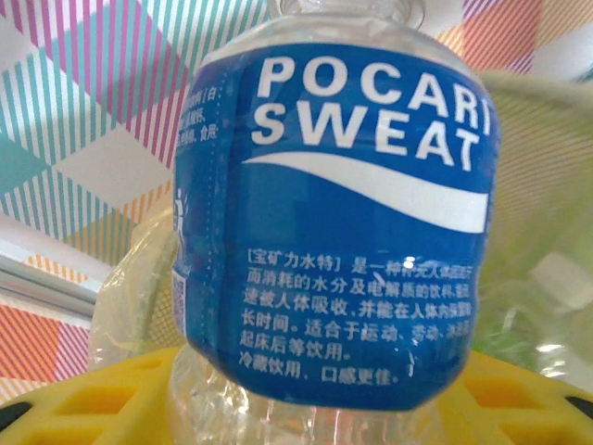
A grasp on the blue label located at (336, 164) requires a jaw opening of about 6.1 cm.
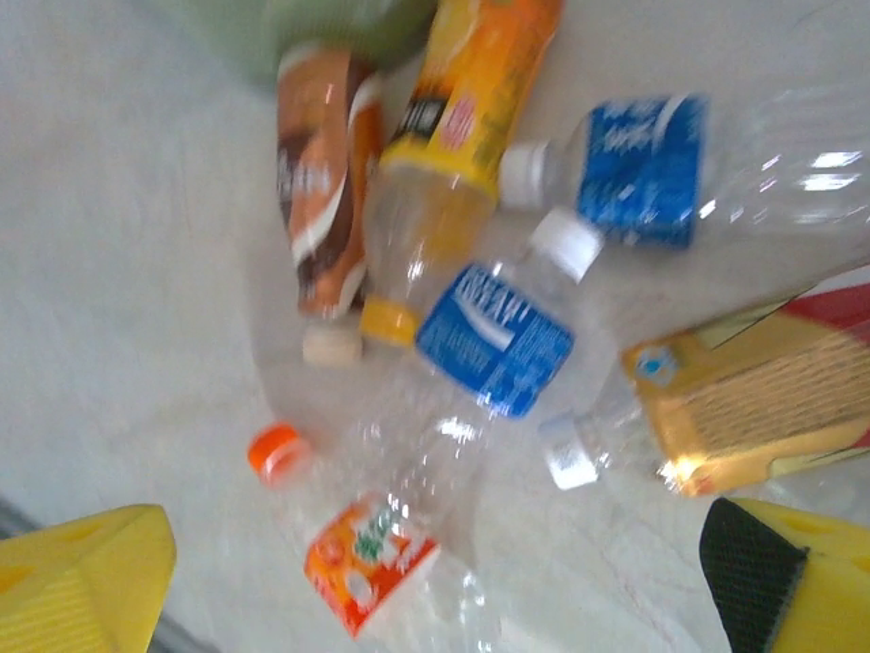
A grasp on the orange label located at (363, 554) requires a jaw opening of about 4.6 cm.
